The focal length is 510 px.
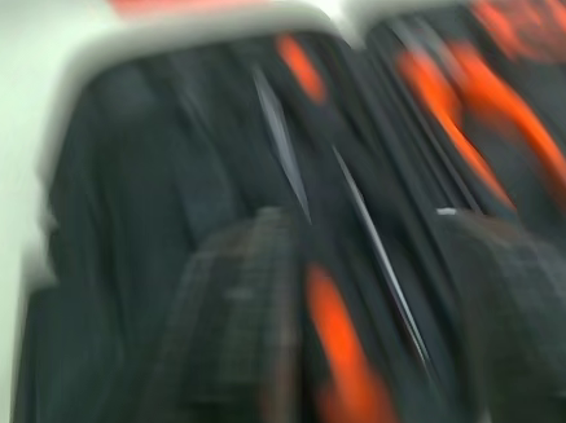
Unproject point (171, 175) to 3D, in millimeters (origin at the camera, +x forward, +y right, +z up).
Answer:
(210, -45, 15)

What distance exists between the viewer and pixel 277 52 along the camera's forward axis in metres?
0.252

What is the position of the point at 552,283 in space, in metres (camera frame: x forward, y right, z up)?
(0.062, 0.034, -0.009)

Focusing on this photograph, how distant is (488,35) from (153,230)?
185 millimetres

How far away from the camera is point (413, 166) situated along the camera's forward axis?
0.203 meters

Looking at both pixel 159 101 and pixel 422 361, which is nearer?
pixel 422 361

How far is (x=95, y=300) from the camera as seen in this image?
182 millimetres

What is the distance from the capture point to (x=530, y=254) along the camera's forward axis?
66 mm

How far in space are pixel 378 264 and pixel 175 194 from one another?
84mm

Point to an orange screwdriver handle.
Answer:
[351,382]

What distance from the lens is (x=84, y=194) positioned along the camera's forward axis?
210mm

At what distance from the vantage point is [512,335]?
62mm

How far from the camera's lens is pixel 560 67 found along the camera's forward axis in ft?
0.750

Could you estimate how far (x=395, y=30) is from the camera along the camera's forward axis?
24.9 cm

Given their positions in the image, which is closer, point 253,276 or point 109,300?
point 253,276

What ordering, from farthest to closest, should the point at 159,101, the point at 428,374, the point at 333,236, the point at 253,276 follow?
1. the point at 159,101
2. the point at 333,236
3. the point at 428,374
4. the point at 253,276

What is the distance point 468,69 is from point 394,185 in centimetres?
7.6
